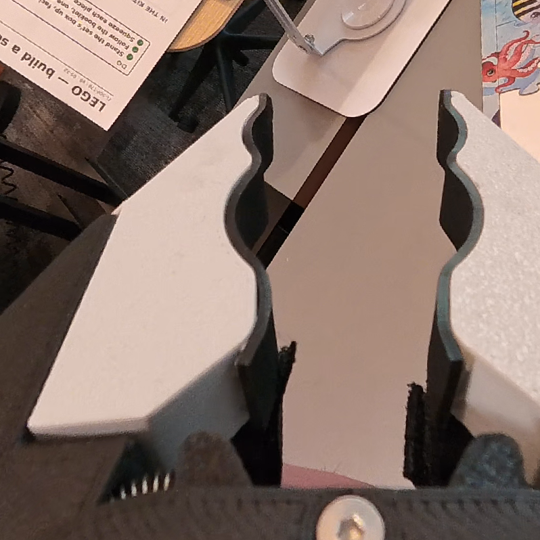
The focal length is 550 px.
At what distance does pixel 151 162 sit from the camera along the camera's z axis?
2080 mm

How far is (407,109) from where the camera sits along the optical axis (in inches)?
17.56

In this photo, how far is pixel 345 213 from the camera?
0.46 meters

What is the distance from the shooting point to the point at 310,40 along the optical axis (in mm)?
520

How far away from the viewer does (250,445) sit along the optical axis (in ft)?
1.24

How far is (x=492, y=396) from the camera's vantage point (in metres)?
0.07

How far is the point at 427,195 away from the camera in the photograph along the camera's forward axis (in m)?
0.41

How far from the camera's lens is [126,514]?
0.194 feet

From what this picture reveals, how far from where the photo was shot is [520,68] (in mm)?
383
